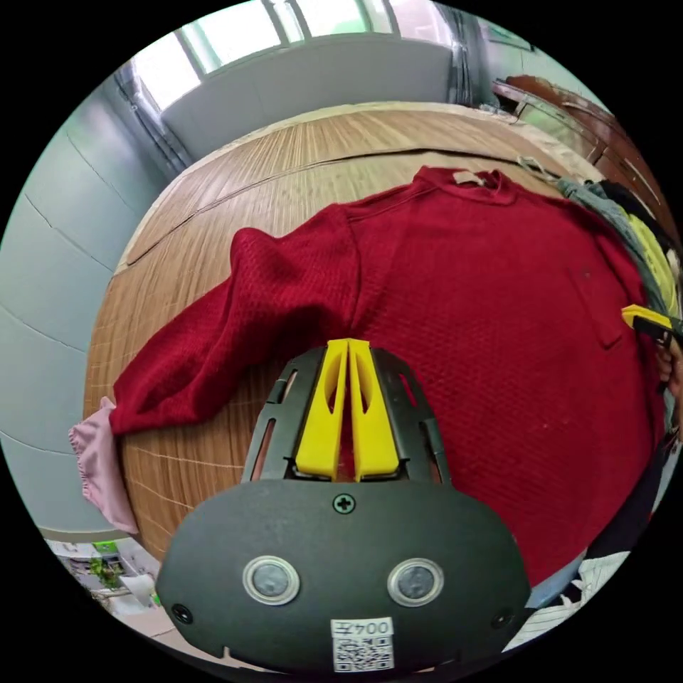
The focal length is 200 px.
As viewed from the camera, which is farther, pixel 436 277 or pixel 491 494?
pixel 436 277

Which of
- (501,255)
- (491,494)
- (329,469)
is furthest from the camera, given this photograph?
(501,255)

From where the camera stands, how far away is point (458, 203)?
0.234 metres

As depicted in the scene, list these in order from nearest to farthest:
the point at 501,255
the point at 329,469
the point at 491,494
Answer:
1. the point at 329,469
2. the point at 491,494
3. the point at 501,255

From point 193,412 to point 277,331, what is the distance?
0.154 m

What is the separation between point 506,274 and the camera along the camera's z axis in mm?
191

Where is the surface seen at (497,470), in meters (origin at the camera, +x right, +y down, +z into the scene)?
(0.145, 0.117, 0.133)

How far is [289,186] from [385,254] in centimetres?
28.9

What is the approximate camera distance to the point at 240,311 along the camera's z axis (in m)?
0.170

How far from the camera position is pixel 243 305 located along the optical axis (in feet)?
0.554

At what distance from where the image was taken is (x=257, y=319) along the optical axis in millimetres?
166

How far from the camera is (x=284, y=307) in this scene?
16.9 cm

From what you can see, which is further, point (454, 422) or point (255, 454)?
point (454, 422)

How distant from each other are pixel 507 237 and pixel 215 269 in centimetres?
45.9

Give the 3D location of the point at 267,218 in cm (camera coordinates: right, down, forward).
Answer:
(-13.7, -22.8, 29.9)

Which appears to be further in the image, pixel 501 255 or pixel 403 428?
pixel 501 255

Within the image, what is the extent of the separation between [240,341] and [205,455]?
164 mm

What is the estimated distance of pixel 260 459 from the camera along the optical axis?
62mm

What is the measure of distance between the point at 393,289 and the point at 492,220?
21.6 cm

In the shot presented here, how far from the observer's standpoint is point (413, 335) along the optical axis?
188mm

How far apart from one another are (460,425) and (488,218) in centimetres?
29.5

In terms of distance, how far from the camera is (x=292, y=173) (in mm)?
344

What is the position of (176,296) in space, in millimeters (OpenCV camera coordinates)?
(-308, -93, 285)
